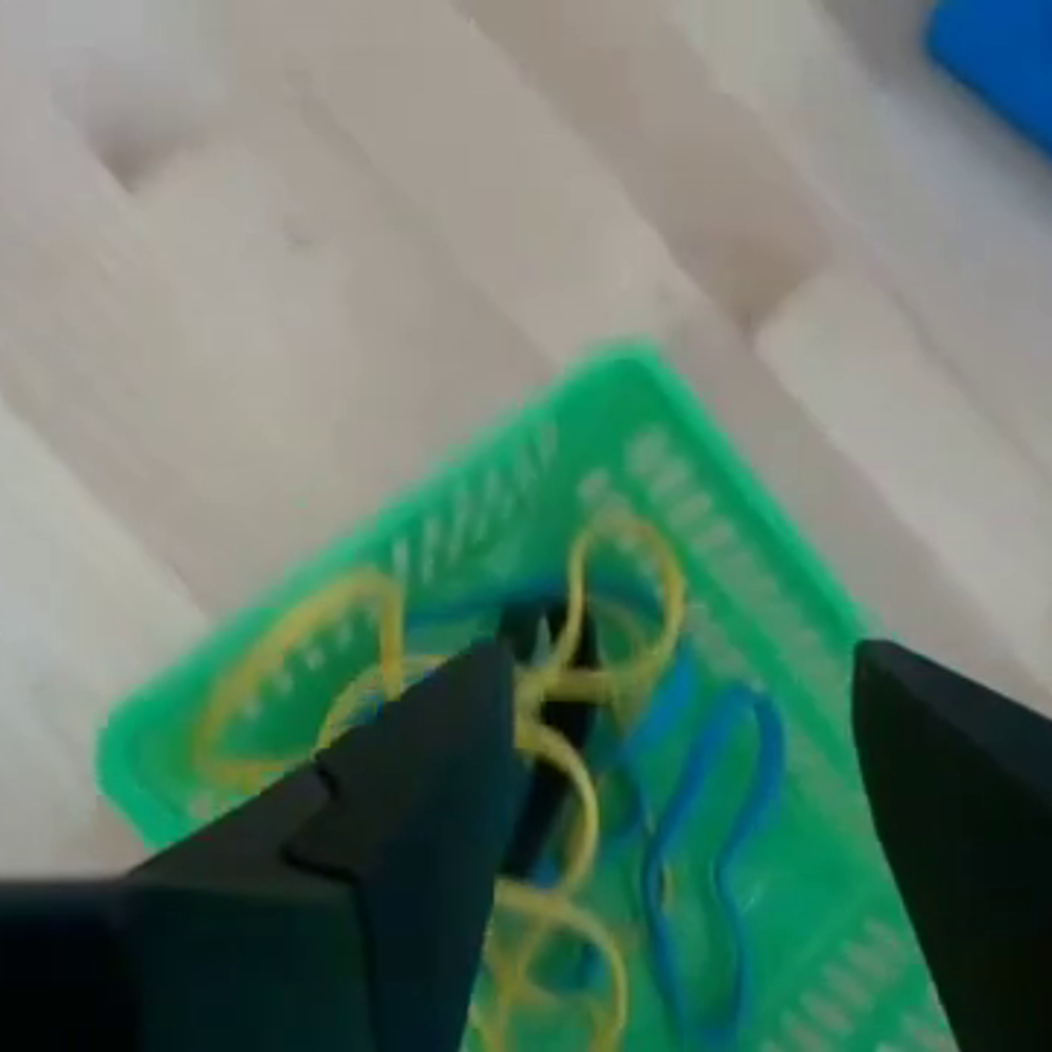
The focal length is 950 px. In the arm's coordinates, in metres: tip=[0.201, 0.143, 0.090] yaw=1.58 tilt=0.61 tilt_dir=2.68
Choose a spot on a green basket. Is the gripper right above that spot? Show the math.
Green basket: at (550, 556)
Going straight down, the gripper lands at: (550, 685)
Error right in the picture ≈ 0.004 m
Error up in the picture ≈ 0.026 m
Picture right, in the arm's axes = (cos(yaw), sin(yaw)) = (cos(1.58), sin(1.58)) = (-0.009, 1.000)
Picture up, in the arm's axes = (-sin(yaw), cos(yaw)) = (-1.000, -0.009)
Move = error right · picture right + error up · picture up = 0.004 · (-0.009, 1.000) + 0.026 · (-1.000, -0.009) = (-0.026, 0.004) m
Goal = tip + move = (0.201, 0.143) + (-0.026, 0.004) = (0.175, 0.147) m
Distance to move = √((-0.026)² + 0.004²) = 0.026 m
Lined up (within 0.02 m)? 0.026 ≥ 0.02, so no
